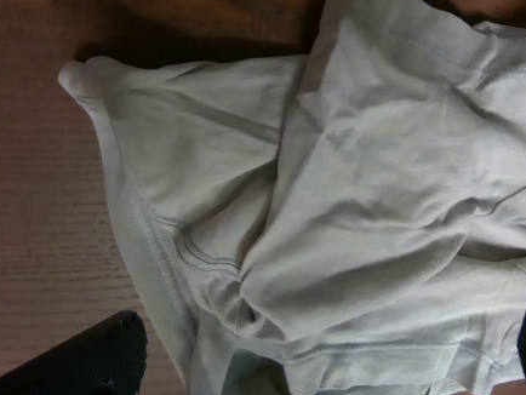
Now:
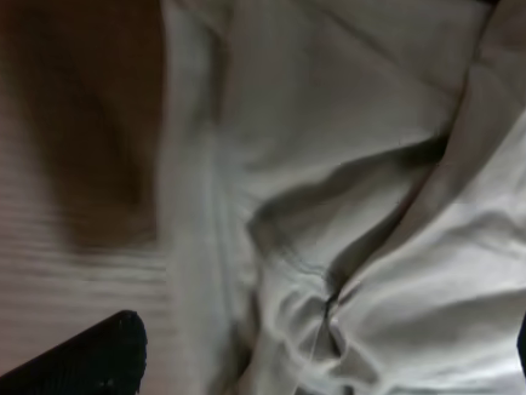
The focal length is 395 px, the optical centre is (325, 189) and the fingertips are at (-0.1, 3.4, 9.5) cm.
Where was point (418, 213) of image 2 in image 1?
[272, 212]
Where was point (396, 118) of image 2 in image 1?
[244, 151]
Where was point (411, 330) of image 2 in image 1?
[304, 296]
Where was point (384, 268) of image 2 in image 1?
[266, 253]
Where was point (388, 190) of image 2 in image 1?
[253, 200]
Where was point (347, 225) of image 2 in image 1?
[229, 228]
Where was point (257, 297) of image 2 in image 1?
[189, 286]
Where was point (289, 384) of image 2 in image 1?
[228, 346]
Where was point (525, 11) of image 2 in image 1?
[318, 63]
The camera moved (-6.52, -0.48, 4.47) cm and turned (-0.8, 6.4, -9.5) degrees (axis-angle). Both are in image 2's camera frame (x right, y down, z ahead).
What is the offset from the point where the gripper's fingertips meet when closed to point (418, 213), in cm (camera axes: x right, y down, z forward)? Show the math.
In image 1: (272, 212)
Lens distortion: small
Without the rotation = (272, 212) rotated by (0.8, -6.4, 9.5) degrees = (224, 194)
Shift in x = 224 - 418 = -194 px
Pixels from centre = 224 - 325 = -101 px
Depth = (focal length * move right - pixels from centre * move ahead) / shift = (395 * (-6.52) - (-101) * 4.47) / (-194) = (-2575.4 - (-451.47)) / (-194) = -2123.93 / (-194) = 10.9 cm
Right of the camera = (x - centre x) * depth / focal length = (418 - 325) * 10.9 / 395 = 2.6 cm
Down from the camera = (y - centre y) * depth / focal length = (213 - 189) * 10.9 / 395 = 0.7 cm
From the fingertips = (right, down, depth) - fingertips = (2.6, 0.7, 10.9) - (-0.1, 3.4, 9.5) = (2.7, -2.7, 1.4) cm
Is that point where the fingertips would close? no
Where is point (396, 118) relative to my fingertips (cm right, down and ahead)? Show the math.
In image 1: (244, 151)
Lens distortion: small
Without the rotation = (244, 151) rotated by (0.8, -6.4, 9.5) degrees = (205, 127)
Shift in x = 205 - 396 = -191 px
Pixels from centre = 205 - 325 = -120 px
Depth = (focal length * move right - pixels from centre * move ahead) / shift = (395 * (-6.52) - (-120) * 4.47) / (-191) = (-2575.4 - (-536.4)) / (-191) = -2039 / (-191) = 10.7 cm
Right of the camera = (x - centre x) * depth / focal length = (396 - 325) * 10.7 / 395 = 1.9 cm
Down from the camera = (y - centre y) * depth / focal length = (118 - 189) * 10.7 / 395 = -1.9 cm
From the fingertips = (right, down, depth) - fingertips = (1.9, -1.9, 10.7) - (-0.1, 3.4, 9.5) = (2.0, -5.3, 1.2) cm
Is that point where the fingertips would close? no
